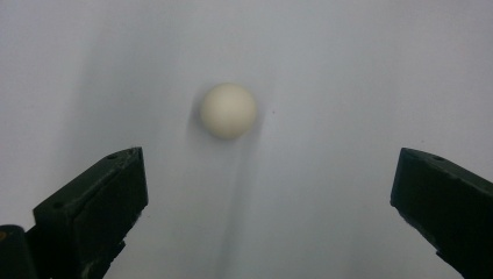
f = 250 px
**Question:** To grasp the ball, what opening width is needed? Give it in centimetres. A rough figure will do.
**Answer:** 4

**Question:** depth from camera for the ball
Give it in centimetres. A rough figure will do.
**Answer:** 17

